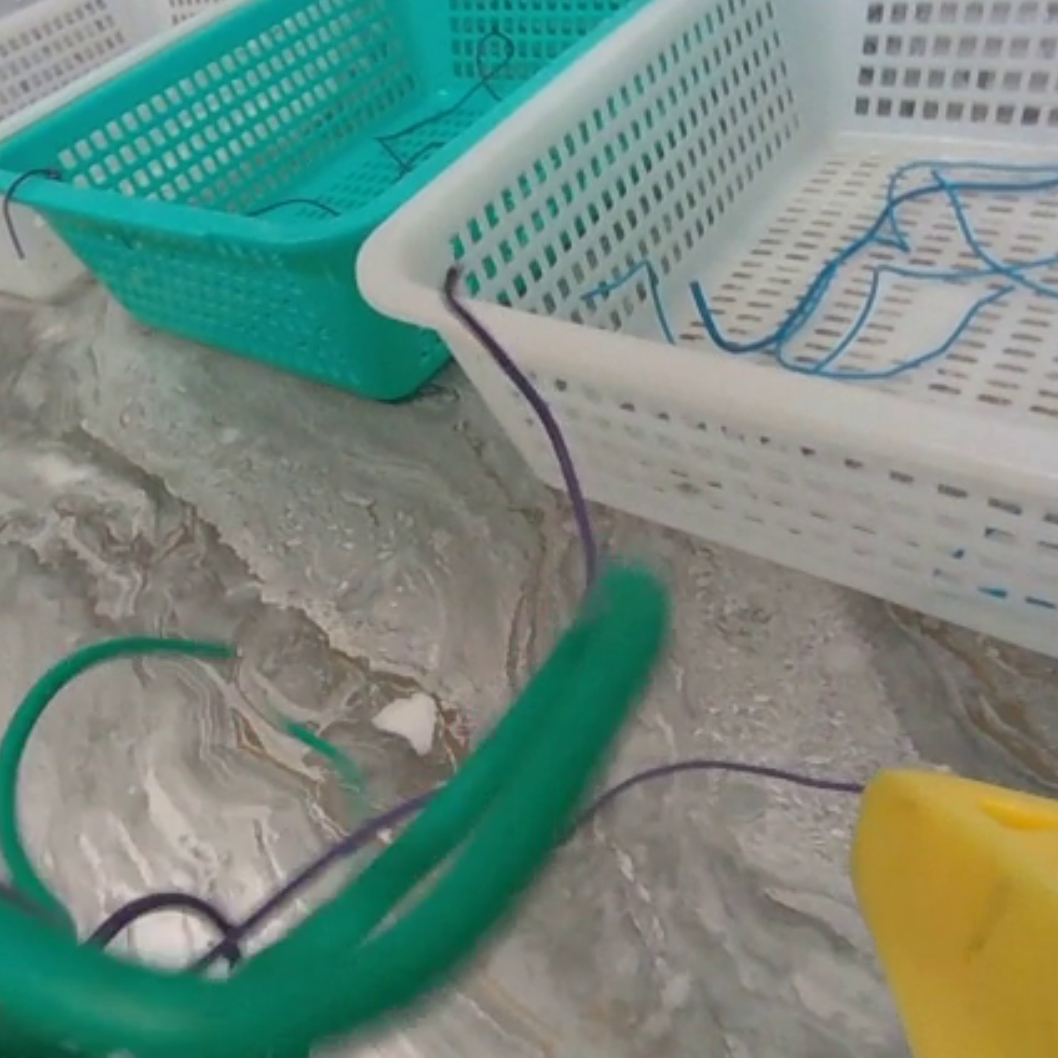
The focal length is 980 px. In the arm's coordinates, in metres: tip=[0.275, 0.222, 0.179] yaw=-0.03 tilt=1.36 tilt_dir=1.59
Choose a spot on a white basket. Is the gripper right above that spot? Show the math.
White basket: pixel (981, 490)
Going straight down, the gripper lands: below the picture
Gap right in the picture: about 0.102 m
Gap up in the picture: about 0.093 m
Picture right, in the arm's axes = (cos(yaw), sin(yaw)) = (cos(-0.03), sin(-0.03)) = (1.000, -0.030)
Picture up, in the arm's axes = (-sin(yaw), cos(yaw)) = (0.030, 1.000)
Move = gap right * picture right + gap up * picture up = 0.102 * (1.000, -0.030) + 0.093 * (0.030, 1.000) = (0.105, 0.090) m
New position = tip + move = (0.275, 0.222) + (0.105, 0.090) = (0.380, 0.312) m
Distance to move = sqrt(0.105^2 + 0.090^2) = 0.138 m
Lined up (within 0.02 m)? 0.138 >= 0.02, so no
